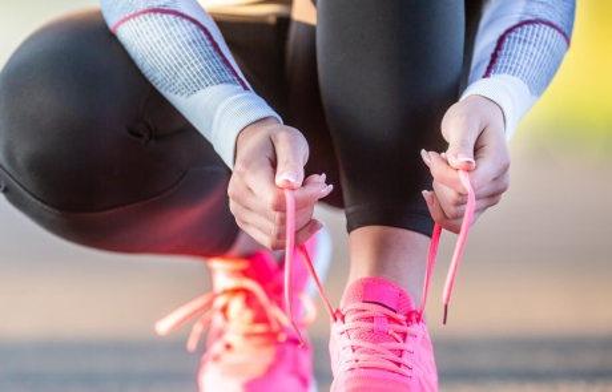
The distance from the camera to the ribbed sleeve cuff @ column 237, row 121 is 27 inches.
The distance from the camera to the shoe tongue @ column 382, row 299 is 27 inches.
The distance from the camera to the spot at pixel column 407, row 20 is 27 inches.
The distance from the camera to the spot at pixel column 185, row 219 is 33 inches.
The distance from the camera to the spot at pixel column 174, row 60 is 29 inches.
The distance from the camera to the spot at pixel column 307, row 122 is 32 inches.
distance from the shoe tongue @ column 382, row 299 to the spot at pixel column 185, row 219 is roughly 9 inches
